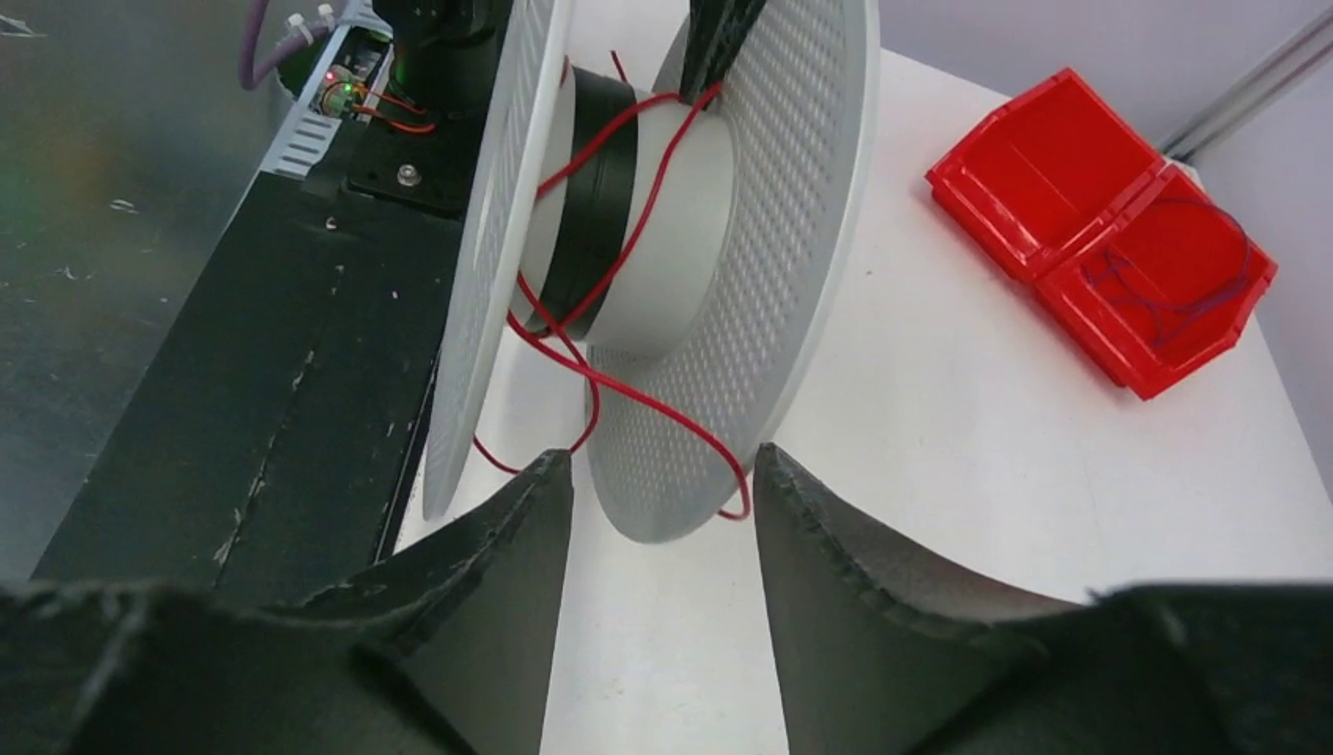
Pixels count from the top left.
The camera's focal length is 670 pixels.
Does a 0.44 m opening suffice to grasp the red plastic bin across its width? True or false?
True.
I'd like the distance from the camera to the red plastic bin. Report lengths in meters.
0.506 m or so.
